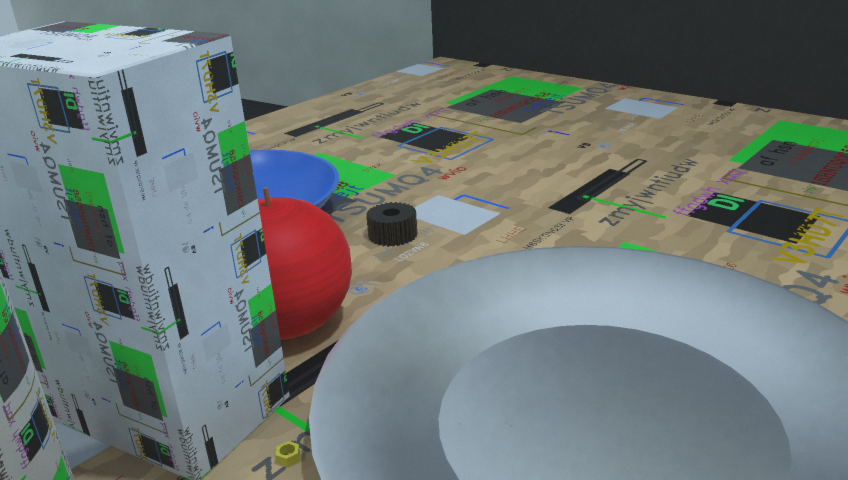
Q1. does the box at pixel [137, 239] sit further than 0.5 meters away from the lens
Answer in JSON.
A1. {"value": false}

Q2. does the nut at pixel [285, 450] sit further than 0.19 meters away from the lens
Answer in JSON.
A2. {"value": true}

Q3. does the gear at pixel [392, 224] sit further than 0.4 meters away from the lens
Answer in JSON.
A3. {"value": true}

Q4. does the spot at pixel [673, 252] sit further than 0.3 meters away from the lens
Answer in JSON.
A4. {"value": true}

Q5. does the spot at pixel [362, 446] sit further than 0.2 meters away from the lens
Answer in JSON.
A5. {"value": true}

